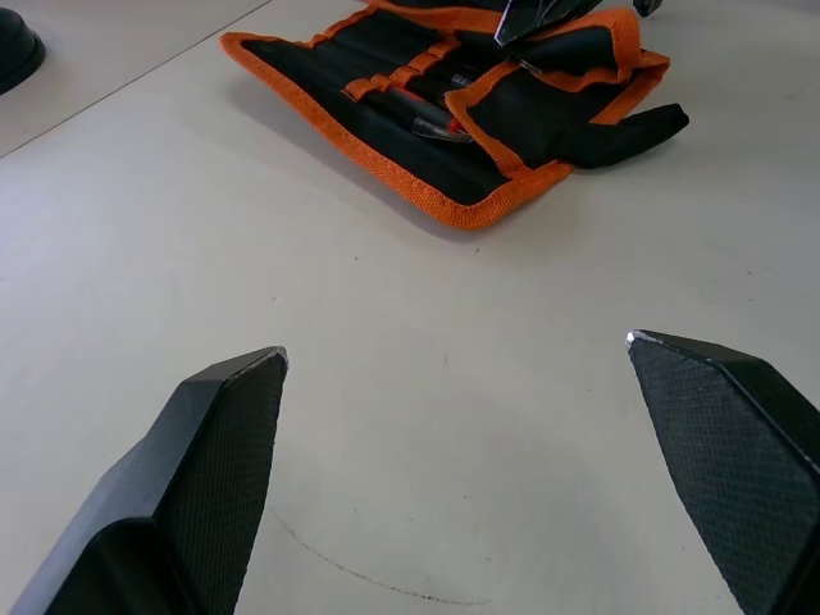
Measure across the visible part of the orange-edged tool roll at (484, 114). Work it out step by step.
True size ≈ 15.9 cm
Opposite edges: (303, 114), (684, 114)
Apparent size = 684 − 303 = 381 px
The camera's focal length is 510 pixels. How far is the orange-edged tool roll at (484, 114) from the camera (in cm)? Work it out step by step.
Distance from the camera = focal length × true size / apparent size = 510 × 15.9 / 381 = 21.3 cm
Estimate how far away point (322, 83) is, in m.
0.229
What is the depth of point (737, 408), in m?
0.068
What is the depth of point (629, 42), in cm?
21.0
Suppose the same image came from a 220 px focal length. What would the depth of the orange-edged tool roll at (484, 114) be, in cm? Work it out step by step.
Distance from the camera = focal length × true size / apparent size = 220 × 15.9 / 381 = 9.2 cm
